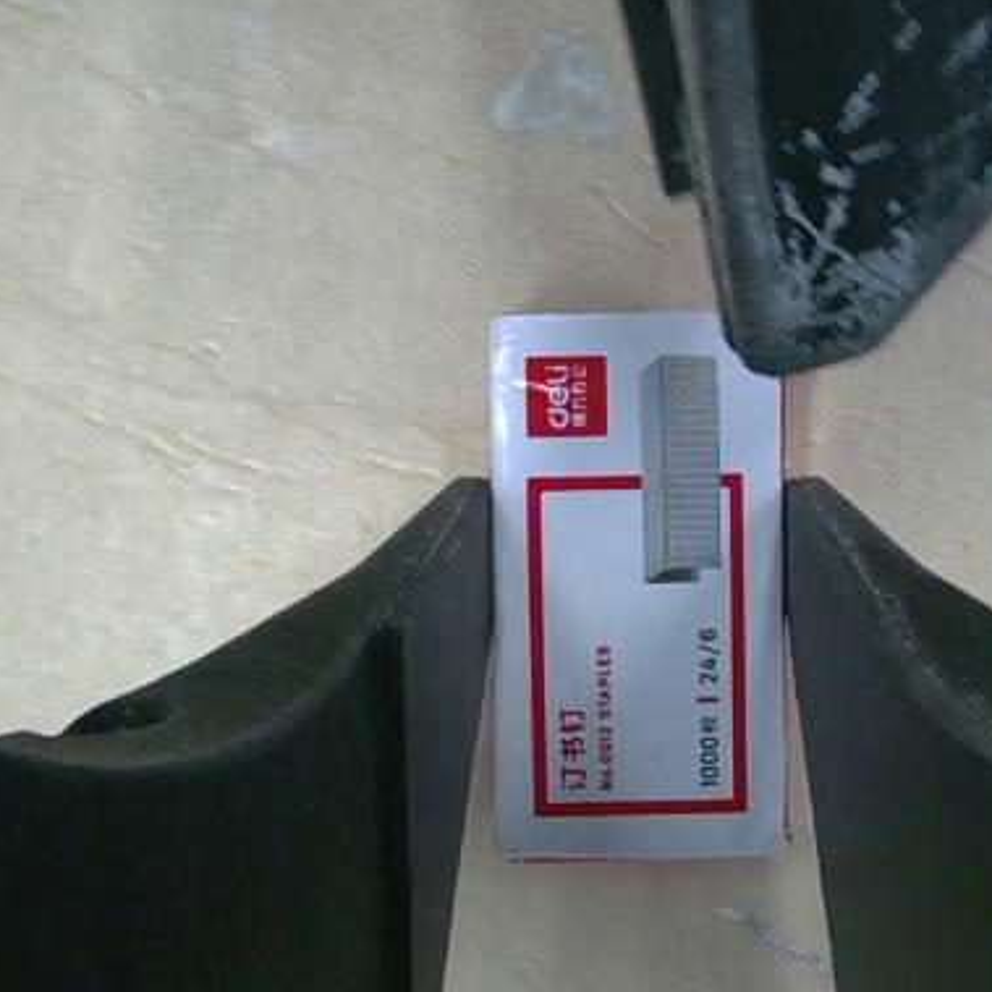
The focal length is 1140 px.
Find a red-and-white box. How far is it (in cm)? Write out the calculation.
Position in the image: (639, 645)
Edges: (636, 315), (640, 856)
Apparent size = sqrt((640 - 636)^2 + (856 - 315)^2) = 541 px
Physical size ≈ 6.7 cm
Depth = focal length * physical size / apparent size = 1140 * 6.7 / 541 = 14.1 cm
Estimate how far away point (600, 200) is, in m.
0.160
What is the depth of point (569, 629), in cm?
14.0
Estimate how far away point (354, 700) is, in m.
0.078
